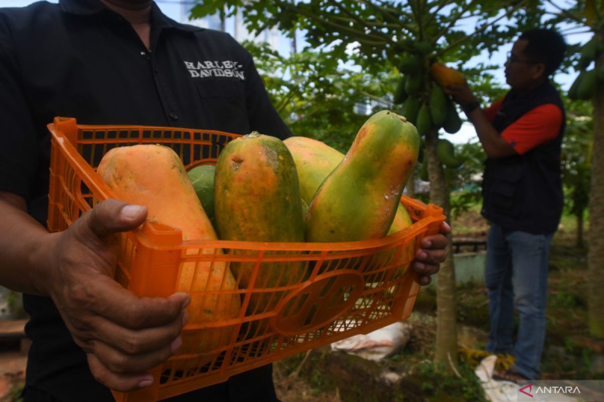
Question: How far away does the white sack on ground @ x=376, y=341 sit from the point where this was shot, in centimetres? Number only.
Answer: 353

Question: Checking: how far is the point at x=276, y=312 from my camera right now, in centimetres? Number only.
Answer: 158

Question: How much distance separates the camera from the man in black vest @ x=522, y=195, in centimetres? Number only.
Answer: 315

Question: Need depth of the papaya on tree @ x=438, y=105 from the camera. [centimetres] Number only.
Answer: 298

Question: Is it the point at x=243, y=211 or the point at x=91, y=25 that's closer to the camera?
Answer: point at x=243, y=211

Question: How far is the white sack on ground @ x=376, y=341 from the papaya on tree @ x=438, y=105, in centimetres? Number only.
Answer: 130

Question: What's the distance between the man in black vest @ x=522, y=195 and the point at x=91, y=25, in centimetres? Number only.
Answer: 208

